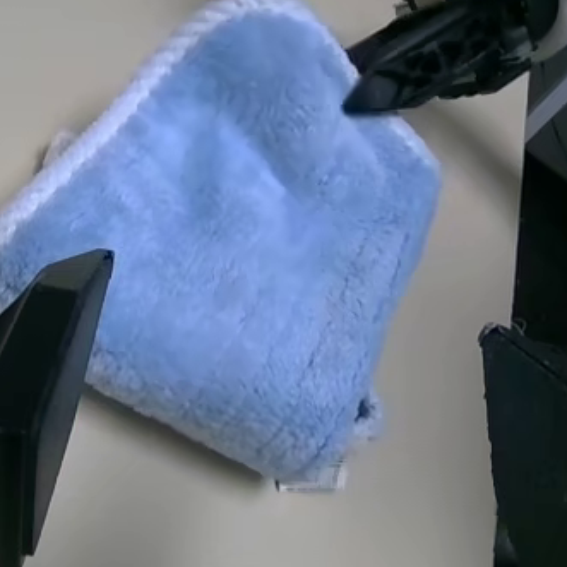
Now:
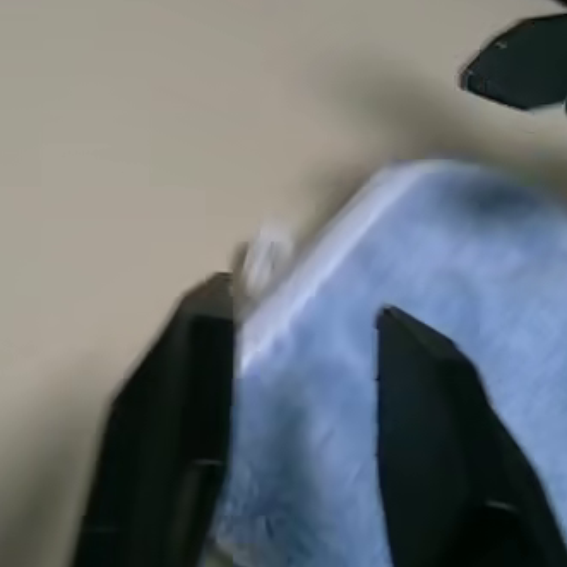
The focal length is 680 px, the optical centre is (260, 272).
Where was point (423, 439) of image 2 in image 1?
on the gripper
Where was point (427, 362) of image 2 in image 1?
on the gripper
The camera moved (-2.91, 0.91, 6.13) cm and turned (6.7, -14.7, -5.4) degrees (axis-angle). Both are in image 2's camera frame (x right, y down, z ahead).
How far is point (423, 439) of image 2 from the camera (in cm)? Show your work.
Match in image 1: it moves with the camera, so can't triangulate
Estimated depth ≈ 9.8 cm
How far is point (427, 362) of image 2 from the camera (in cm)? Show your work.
Match in image 1: it moves with the camera, so can't triangulate
Estimated depth ≈ 10.4 cm
